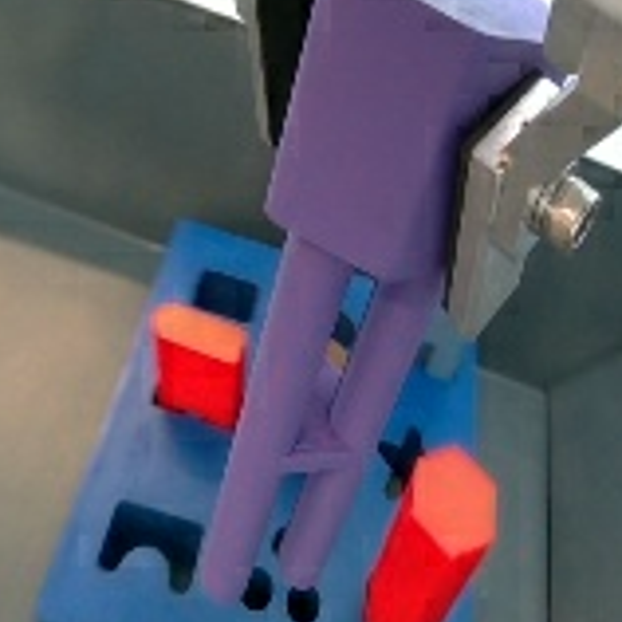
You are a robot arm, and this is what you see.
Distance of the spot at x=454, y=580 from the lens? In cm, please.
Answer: 27.2 centimeters from the camera.
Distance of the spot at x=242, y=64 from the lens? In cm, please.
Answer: 44.0 centimeters from the camera.
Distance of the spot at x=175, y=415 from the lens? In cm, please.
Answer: 38.3 centimeters from the camera.
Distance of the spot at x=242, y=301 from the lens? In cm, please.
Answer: 45.4 centimeters from the camera.
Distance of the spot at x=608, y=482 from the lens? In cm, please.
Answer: 41.6 centimeters from the camera.
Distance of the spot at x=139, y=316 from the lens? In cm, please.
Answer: 47.9 centimeters from the camera.
